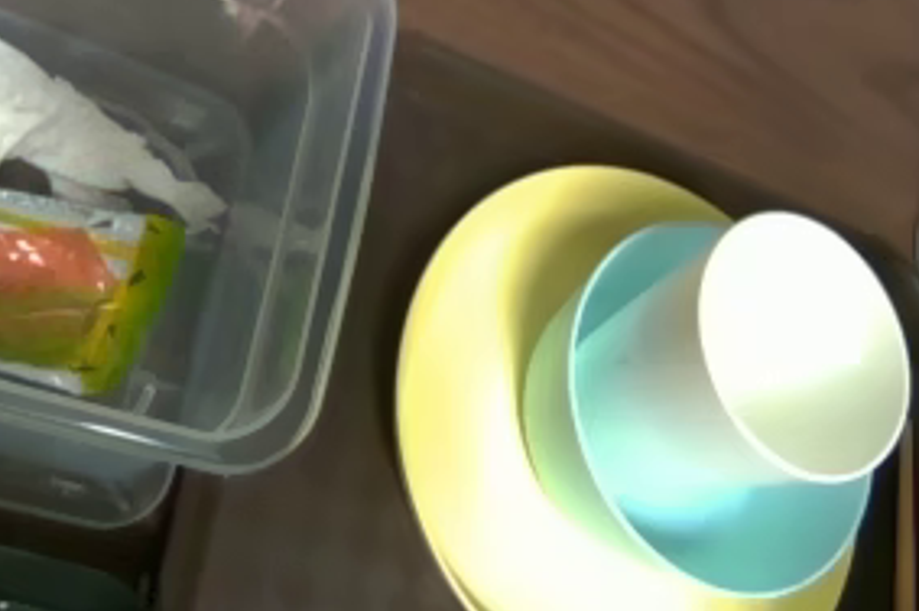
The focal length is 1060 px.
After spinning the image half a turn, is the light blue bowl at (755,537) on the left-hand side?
yes
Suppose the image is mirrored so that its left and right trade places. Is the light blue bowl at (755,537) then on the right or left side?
left
